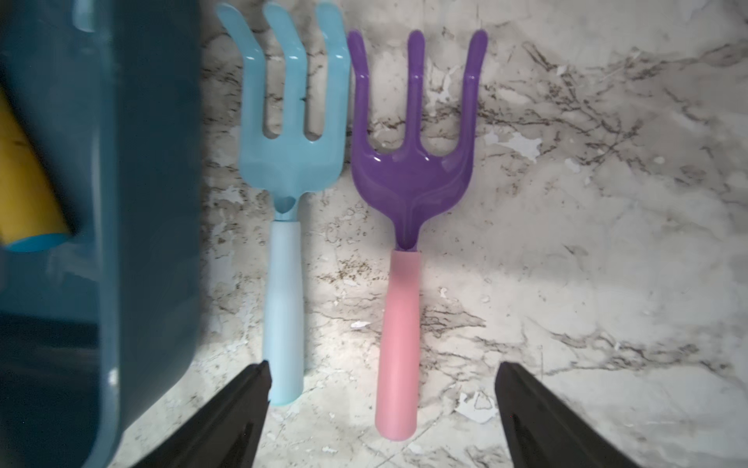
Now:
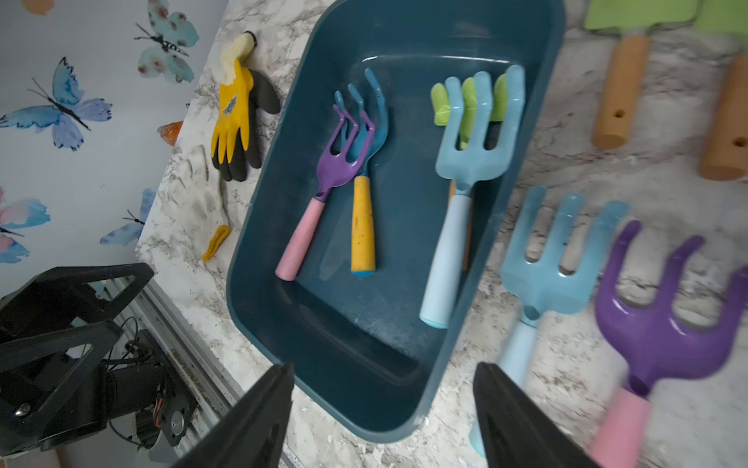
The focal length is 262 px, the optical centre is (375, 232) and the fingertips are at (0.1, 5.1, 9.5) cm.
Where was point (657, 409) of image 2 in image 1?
[430, 256]
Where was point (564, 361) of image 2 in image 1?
[343, 248]
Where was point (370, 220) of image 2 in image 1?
[18, 152]
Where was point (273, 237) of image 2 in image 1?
out of view
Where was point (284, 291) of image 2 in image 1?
out of view
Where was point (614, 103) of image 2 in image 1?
out of view
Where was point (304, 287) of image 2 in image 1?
out of view
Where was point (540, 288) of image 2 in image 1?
[292, 169]
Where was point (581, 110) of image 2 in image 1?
out of view
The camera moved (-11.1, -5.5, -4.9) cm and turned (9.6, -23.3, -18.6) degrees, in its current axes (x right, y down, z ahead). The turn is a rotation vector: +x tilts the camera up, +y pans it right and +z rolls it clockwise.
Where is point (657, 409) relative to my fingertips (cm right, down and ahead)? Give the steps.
Same point in image 1: (430, 256)
Lens distortion: small
With the camera's turn undone = (430, 256) rotated by (-9.6, 23.3, 18.6) degrees = (540, 351)
Shift in x = 540 - 657 = -117 px
Pixels from centre = 540 - 375 = 165 px
Depth = (focal length * move right - pixels from centre * move ahead) / shift = (262 * (-11.1) - 165 * (-4.9)) / (-117) = (-2908.2 - (-808.5)) / (-117) = -2099.7 / (-117) = 17.9 cm
Right of the camera ≈ 19.3 cm
Down from the camera ≈ 11.3 cm
From the fingertips = (right, down, depth) - fingertips = (19.3, 11.3, 17.9) - (0.1, 5.1, 9.5) = (19.2, 6.2, 8.4) cm
If I closed now, would that point be between the fingertips? no
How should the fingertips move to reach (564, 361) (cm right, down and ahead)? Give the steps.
Same point in image 1: (343, 248)
Lens distortion: small
With the camera's turn undone = (343, 248) rotated by (-9.6, 23.3, 18.6) degrees = (439, 300)
Shift in x = 439 - 564 = -125 px
Pixels from centre = 439 - 375 = 64 px
Depth = (focal length * move right - pixels from centre * move ahead) / shift = (262 * (-11.1) - 64 * (-4.9)) / (-125) = (-2908.2 - (-313.6)) / (-125) = -2594.6 / (-125) = 20.8 cm
Right of the camera ≈ 15.0 cm
Down from the camera ≈ 9.6 cm
From the fingertips = (right, down, depth) - fingertips = (15.0, 9.6, 20.8) - (0.1, 5.1, 9.5) = (14.9, 4.5, 11.3) cm
If I closed now, would that point be between the fingertips? no
